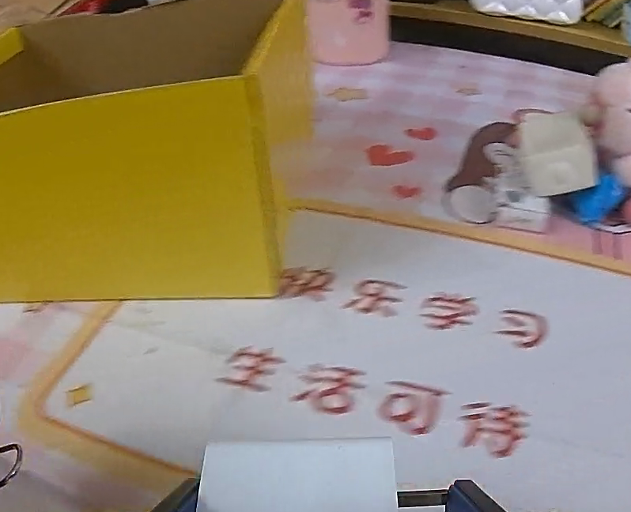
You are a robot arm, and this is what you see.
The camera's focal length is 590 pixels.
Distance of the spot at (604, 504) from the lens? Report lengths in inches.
7.7
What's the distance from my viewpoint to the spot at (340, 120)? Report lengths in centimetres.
47.2
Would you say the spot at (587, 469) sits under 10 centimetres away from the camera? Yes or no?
no
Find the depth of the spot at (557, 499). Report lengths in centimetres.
20.0
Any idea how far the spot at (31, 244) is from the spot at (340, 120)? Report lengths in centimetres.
27.0
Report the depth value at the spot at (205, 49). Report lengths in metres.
0.428
